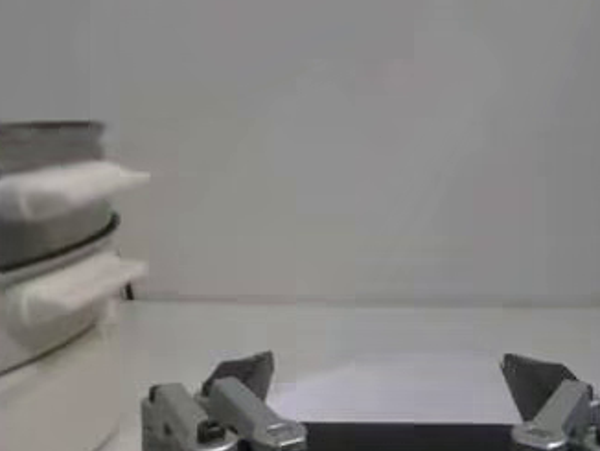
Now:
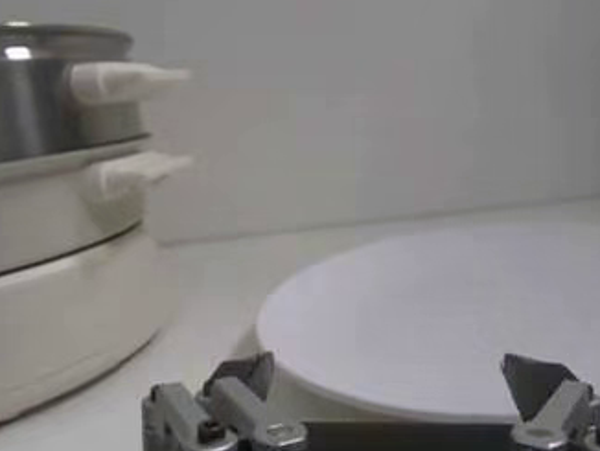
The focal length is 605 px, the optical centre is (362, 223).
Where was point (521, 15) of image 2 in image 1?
[576, 97]
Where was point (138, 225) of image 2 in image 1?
[87, 332]
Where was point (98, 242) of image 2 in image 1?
[24, 362]
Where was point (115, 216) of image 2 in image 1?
[41, 337]
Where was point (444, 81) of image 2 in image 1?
[481, 162]
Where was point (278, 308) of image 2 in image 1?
hidden
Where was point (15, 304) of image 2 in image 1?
out of view
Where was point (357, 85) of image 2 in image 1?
[385, 158]
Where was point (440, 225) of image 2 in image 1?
[460, 321]
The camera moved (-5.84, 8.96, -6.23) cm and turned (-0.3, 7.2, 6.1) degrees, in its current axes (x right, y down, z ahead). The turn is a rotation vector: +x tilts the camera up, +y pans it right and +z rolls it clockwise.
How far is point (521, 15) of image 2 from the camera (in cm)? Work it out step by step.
Same point in image 1: (576, 97)
Lens distortion: small
Without the rotation = (576, 97) rotated by (0.3, -7.2, -6.1) degrees = (480, 81)
Shift in y = 81 − 15 = 66 px
Pixels from centre = 81 − 223 = -142 px
Depth = (focal length × move down − pixels from centre × move ahead) ÷ shift = (605 × 8.96 − (-142) × (-6.23)) ÷ 66 = (5420.8 − 884.66) ÷ 66 = 4536.14 ÷ 66 = 68.7 cm
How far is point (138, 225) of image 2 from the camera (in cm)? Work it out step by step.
Same point in image 1: (87, 332)
Lens distortion: small
Without the rotation = (87, 332) rotated by (0.3, -7.2, -6.1) degrees = (4, 371)
Shift in y = 371 − 225 = 146 px
Pixels from centre = 371 − 223 = 148 px
Depth = (focal length × move down − pixels from centre × move ahead) ÷ shift = (605 × 8.96 − 148 × (-6.23)) ÷ 146 = (5420.8 − (-922.04)) ÷ 146 = 6342.84 ÷ 146 = 43.4 cm
